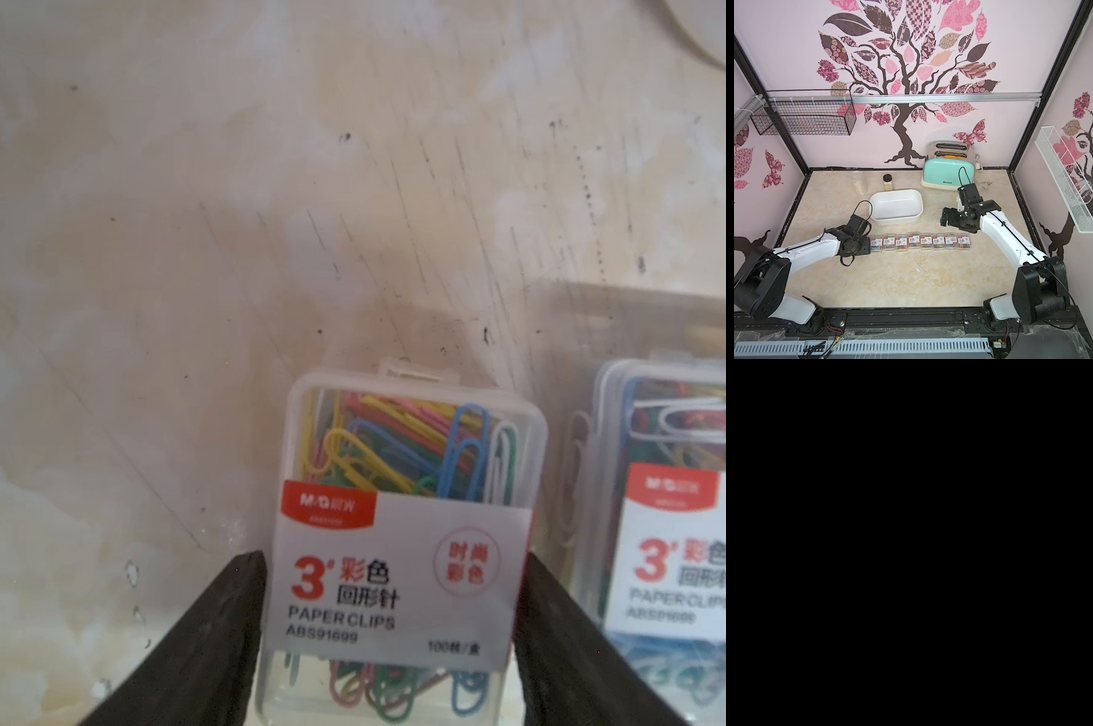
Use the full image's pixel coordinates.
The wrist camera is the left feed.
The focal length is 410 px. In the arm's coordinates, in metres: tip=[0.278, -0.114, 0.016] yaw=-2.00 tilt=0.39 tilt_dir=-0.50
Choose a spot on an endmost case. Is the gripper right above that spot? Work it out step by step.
Endmost case: at (406, 503)
Spot straight below the gripper: (377, 580)
Offset right in the image: about 0.004 m
Offset up in the image: about 0.026 m
Image right, in the arm's axes = (cos(yaw), sin(yaw)) = (cos(-2.00), sin(-2.00)) = (-0.416, -0.909)
Image up, in the arm's axes = (-sin(yaw), cos(yaw)) = (0.909, -0.416)
Move = offset right * image right + offset up * image up = 0.004 * (-0.416, -0.909) + 0.026 * (0.909, -0.416) = (0.022, -0.014) m
Target = tip + move = (0.278, -0.114) + (0.022, -0.014) = (0.300, -0.128) m
Distance to move = sqrt(0.022^2 + (-0.014)^2) = 0.026 m
Lined up (within 0.02 m)? 0.026 >= 0.02, so no
